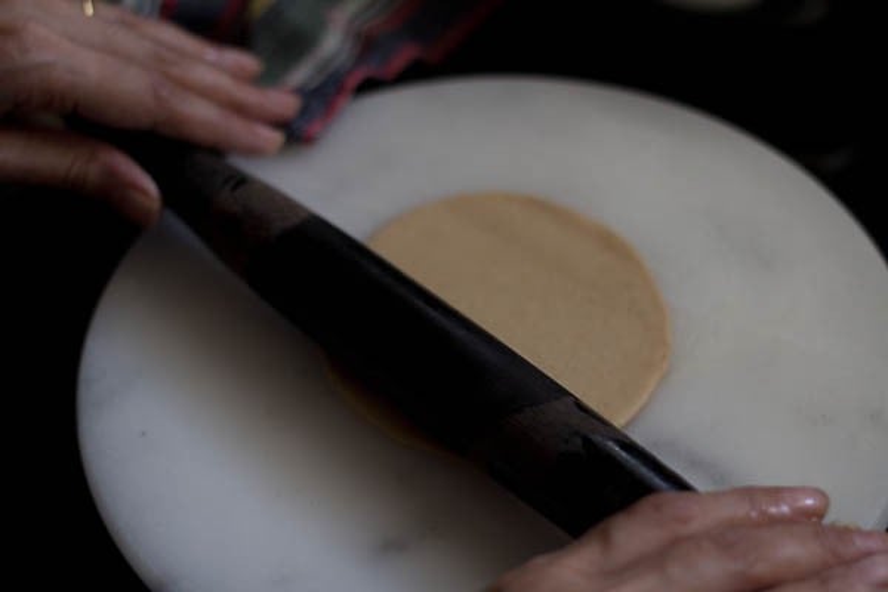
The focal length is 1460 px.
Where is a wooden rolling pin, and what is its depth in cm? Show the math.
Pixel: (407, 341)
Edges: (105, 132), (634, 500)
Span in pixels = sqrt((634 - 105)**2 + (500 - 132)**2) = 644 px
Physical span ~ 19.9 cm
Depth = focal length * physical span / span in pixels = 1460 * 19.9 / 644 = 45.1 cm
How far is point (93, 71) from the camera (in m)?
0.514
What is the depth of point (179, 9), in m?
0.626
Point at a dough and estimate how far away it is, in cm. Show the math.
Pixel: (535, 295)
Edges: (378, 233), (668, 351)
Span in pixels = sqrt((668 - 378)**2 + (351 - 233)**2) = 313 px
Physical span ~ 10.7 cm
Depth = focal length * physical span / span in pixels = 1460 * 10.7 / 313 = 49.9 cm
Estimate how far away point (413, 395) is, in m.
0.448
